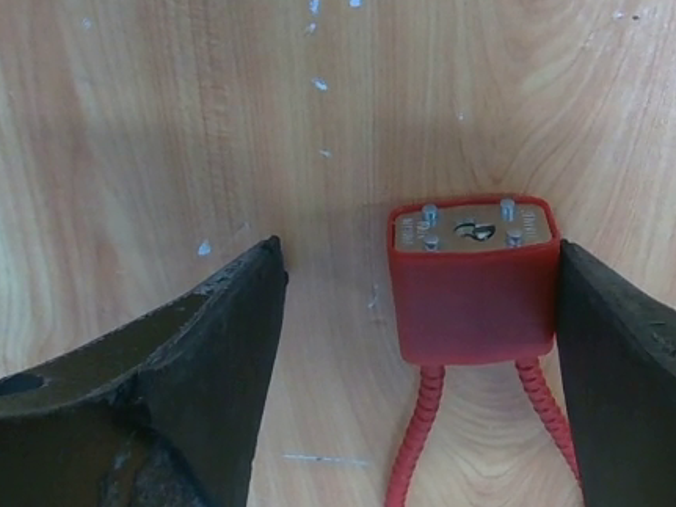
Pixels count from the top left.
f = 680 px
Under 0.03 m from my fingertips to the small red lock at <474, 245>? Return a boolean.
True
